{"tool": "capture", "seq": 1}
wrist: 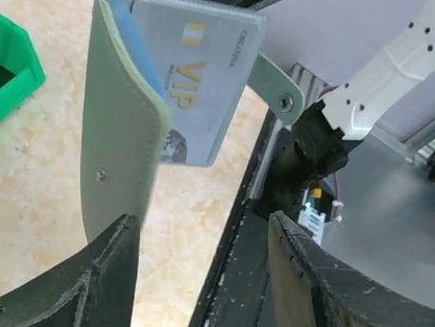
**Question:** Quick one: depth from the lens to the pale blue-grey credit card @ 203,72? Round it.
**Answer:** 21 centimeters

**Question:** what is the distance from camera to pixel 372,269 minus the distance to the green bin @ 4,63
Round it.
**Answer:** 16 centimeters

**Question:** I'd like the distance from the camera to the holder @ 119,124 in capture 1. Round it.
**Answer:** 16 centimeters

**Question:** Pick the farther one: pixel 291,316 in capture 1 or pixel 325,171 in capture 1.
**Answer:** pixel 325,171 in capture 1

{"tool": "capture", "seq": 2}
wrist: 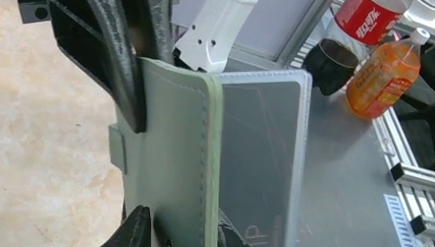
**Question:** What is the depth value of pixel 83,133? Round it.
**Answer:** 63 centimeters

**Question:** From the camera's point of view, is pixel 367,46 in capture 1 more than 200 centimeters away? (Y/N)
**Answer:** N

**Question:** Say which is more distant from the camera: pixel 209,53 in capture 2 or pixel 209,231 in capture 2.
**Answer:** pixel 209,53 in capture 2

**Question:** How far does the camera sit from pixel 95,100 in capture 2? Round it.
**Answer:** 69 centimeters

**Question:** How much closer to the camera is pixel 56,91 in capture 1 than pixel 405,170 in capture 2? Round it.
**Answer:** 27 centimeters

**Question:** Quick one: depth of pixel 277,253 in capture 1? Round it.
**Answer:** 13 centimeters

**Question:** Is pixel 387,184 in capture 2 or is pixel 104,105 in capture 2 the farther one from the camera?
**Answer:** pixel 387,184 in capture 2

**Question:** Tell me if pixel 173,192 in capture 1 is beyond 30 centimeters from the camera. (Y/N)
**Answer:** Y

